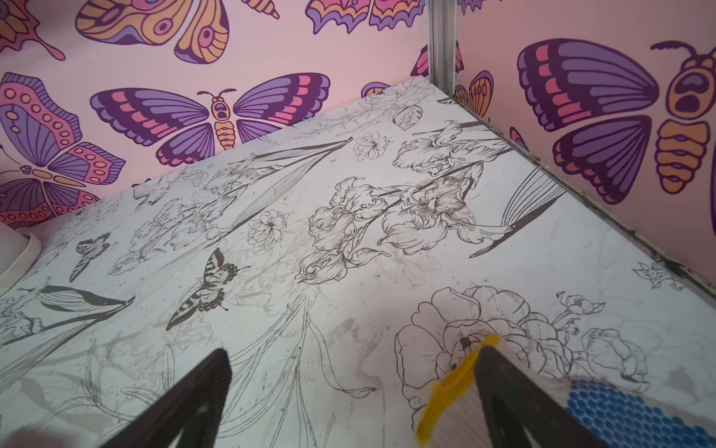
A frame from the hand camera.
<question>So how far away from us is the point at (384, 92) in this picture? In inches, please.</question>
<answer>18.4 inches.</answer>
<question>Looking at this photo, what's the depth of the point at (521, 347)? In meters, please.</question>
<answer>0.161 meters.</answer>
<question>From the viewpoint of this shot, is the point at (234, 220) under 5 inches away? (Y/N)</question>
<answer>N.</answer>
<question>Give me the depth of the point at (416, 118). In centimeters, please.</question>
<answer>37.7 centimeters.</answer>
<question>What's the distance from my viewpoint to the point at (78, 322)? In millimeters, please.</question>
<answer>288 millimeters.</answer>
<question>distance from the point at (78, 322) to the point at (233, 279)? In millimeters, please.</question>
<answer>196 millimeters.</answer>
